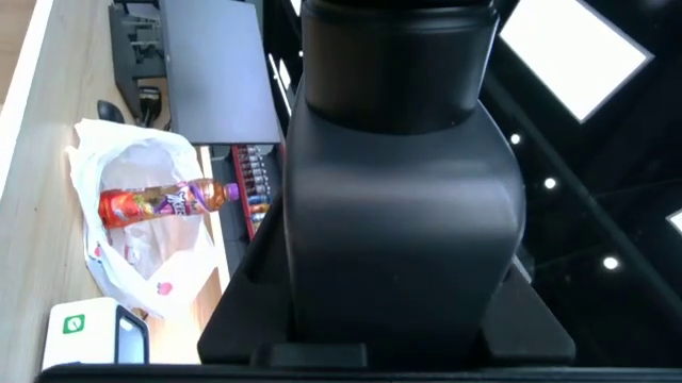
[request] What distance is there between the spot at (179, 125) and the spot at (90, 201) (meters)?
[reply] I'd say 0.493 m.
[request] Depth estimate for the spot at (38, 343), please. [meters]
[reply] Its depth is about 0.314 m.
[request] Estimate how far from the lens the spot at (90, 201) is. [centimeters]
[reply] Somewhere near 44.4 cm.
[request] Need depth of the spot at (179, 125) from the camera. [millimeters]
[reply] 893 mm or so.
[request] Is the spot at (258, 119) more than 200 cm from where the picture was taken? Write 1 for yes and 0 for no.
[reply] 0
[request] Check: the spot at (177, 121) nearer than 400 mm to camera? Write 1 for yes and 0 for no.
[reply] 0
